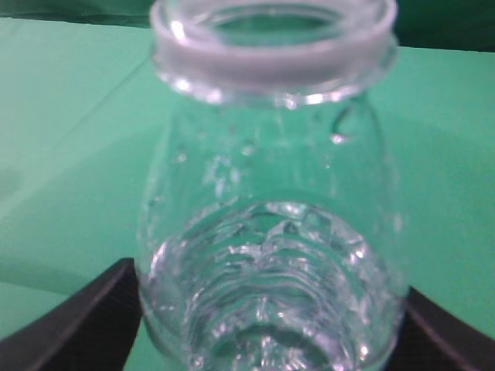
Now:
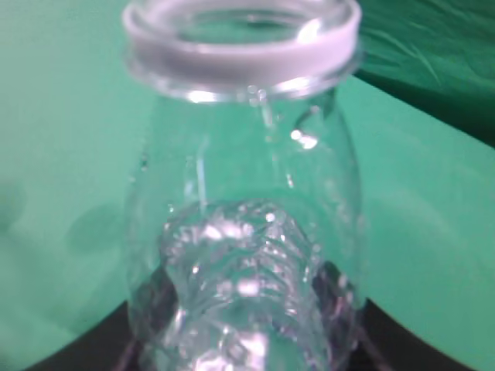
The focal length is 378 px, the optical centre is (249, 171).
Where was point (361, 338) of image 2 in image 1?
on the gripper
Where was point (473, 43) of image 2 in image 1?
out of view
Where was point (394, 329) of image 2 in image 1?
on the gripper
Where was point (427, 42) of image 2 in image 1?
out of view
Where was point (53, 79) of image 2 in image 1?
out of view
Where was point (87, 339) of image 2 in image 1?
on the gripper
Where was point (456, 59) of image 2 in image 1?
out of view
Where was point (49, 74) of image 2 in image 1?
out of view
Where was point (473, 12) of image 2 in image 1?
out of view
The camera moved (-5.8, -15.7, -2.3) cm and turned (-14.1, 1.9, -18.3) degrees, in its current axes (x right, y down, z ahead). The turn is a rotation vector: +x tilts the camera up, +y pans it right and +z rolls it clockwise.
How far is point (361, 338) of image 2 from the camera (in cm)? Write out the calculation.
In image 1: it moves with the camera, so can't triangulate
Estimated depth ≈ 7.5 cm
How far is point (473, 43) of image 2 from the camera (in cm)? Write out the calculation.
In image 1: out of view, so can't triangulate
Estimated depth ≈ 38.3 cm
